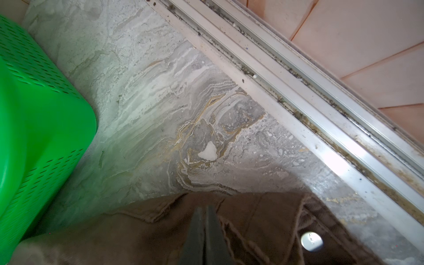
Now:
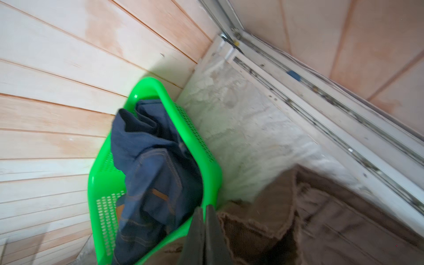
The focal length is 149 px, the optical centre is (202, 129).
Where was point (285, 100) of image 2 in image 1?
[168, 6]
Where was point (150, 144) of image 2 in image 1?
out of view
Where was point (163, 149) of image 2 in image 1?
out of view
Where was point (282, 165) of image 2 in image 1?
[164, 85]
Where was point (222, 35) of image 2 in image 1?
out of view
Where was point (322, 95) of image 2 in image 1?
[210, 5]
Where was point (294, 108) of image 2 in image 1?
[178, 15]
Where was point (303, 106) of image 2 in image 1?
[185, 9]
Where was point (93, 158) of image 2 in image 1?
out of view
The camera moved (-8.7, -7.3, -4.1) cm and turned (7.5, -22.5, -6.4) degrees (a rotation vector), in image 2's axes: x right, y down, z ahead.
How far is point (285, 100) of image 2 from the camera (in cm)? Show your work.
In image 1: (168, 6)
Lens distortion: small, but non-square pixels can throw off triangulation
Depth by eye ≈ 24.1 cm
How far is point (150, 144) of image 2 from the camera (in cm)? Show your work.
In image 1: out of view, so can't triangulate
Depth by eye ≈ 29.0 cm
